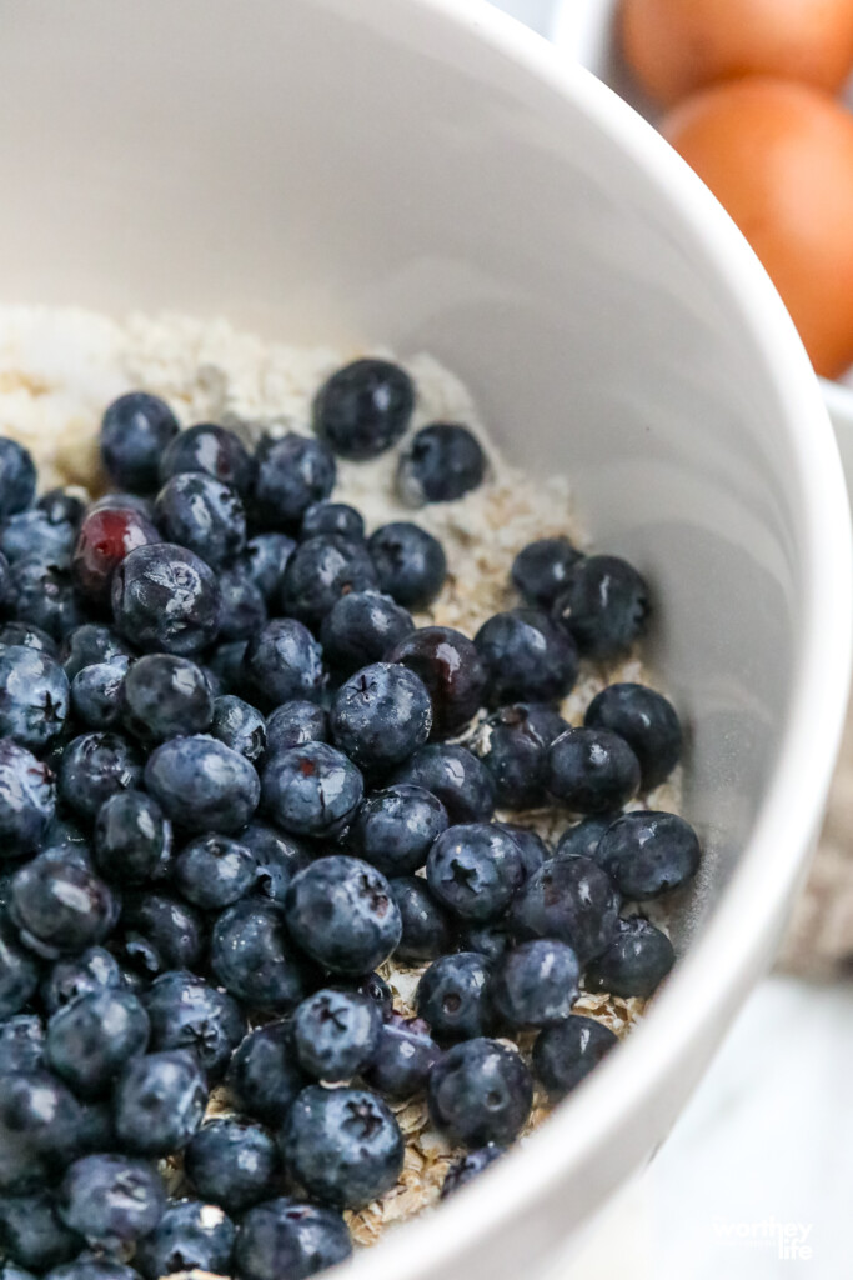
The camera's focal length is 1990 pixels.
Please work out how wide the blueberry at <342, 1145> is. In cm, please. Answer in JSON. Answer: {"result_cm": 1.5}
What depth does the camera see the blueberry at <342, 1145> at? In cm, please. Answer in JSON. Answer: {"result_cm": 22.9}
